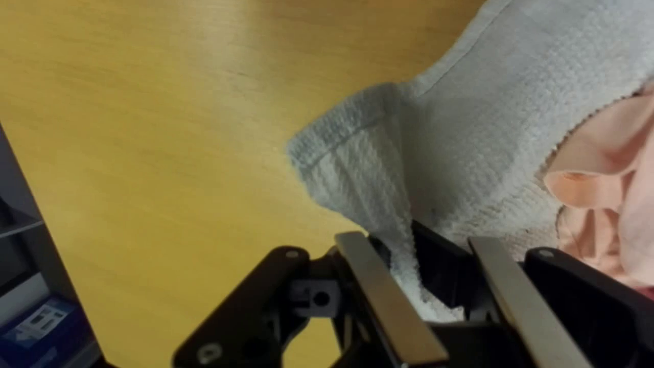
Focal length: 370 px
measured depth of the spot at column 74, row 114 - 0.436 m.
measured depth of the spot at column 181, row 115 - 0.369 m.
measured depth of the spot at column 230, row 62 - 0.314 m.
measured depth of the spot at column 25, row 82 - 0.441 m.
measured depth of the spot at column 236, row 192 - 0.394 m.
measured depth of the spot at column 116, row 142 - 0.431 m.
